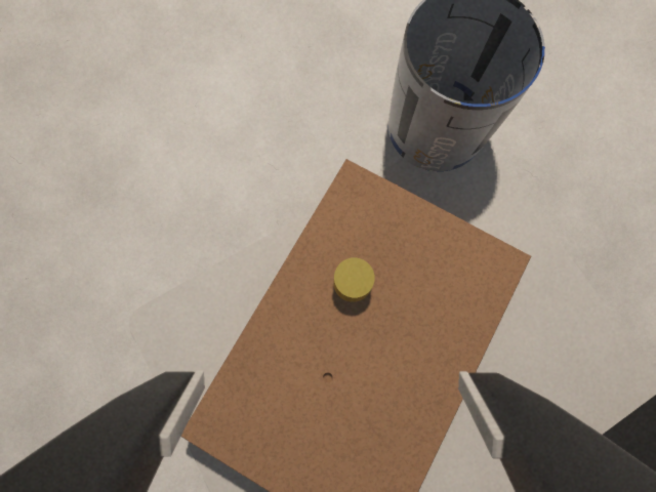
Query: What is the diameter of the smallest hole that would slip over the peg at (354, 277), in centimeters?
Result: roughly 2.2 centimeters
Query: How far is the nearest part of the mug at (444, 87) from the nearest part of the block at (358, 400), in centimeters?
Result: roughly 2.7 centimeters
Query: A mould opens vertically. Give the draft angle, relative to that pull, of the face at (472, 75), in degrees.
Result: roughly 3 degrees
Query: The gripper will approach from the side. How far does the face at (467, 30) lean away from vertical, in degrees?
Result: roughly 1 degree
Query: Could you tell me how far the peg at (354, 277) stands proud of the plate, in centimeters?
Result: roughly 1.8 centimeters
